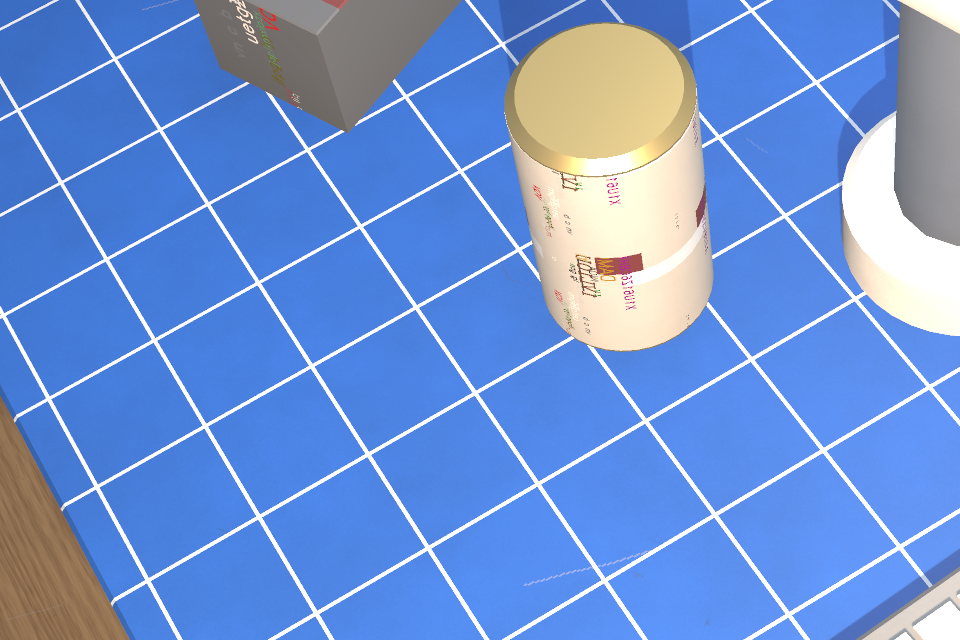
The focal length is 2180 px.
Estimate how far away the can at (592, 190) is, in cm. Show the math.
Real size ≈ 6.4 cm
Endpoints: (524, 204), (703, 169)
Apparent size = sqrt((703 - 524)^2 + (204 - 169)^2) = 182 px
Distance = focal length * real size / apparent size = 2180 * 6.4 / 182 = 76.7 cm
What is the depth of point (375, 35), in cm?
88.2
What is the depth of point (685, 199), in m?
0.759
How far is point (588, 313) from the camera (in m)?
0.803
